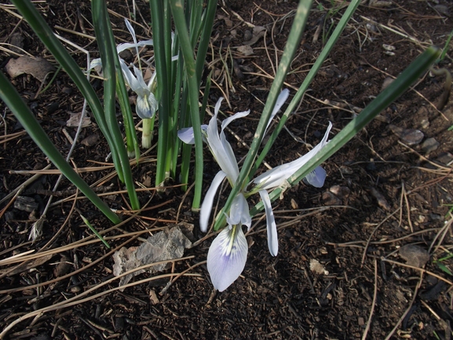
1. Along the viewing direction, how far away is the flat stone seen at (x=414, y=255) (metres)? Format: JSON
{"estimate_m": 0.254}
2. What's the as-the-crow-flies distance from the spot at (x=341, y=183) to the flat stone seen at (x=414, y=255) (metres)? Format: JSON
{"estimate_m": 0.049}
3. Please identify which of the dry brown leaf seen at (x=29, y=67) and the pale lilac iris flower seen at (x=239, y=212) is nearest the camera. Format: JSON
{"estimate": "pale lilac iris flower"}
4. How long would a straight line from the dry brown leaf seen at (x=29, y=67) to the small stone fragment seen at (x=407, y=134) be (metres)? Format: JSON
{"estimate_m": 0.206}
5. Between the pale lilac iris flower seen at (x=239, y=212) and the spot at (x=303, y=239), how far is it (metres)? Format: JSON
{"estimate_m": 0.063}
